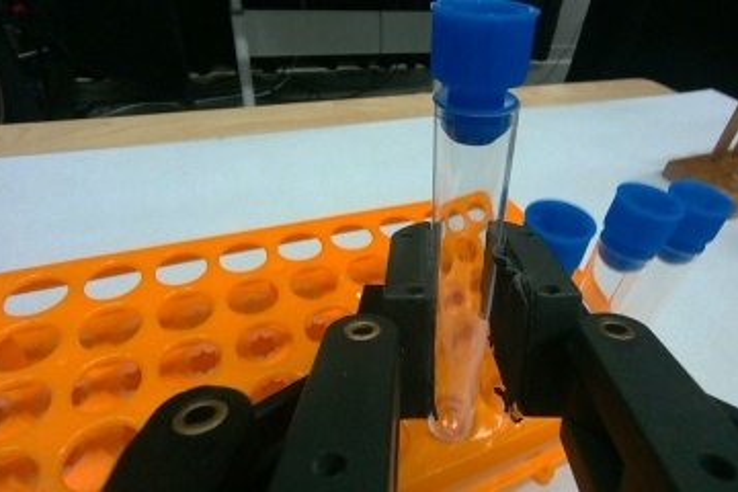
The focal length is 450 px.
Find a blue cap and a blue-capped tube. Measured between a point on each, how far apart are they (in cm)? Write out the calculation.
Blue cap: pixel (644, 214), depth ≈ 10.4 cm
Blue-capped tube: pixel (482, 27), depth ≈ 5.7 cm
Gap in the image plane ≈ 4.9 cm
Depth gap = 10.4 - 5.7 = 4.7 cm
Straight-line distance = sqrt(gap in the image plane^2 + depth gap^2) = sqrt(4.9^2 + 4.7^2) = 6.8 cm
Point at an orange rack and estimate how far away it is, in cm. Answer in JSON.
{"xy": [119, 329], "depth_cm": 15.1}
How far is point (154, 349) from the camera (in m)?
0.141
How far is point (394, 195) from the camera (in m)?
0.309
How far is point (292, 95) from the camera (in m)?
1.886
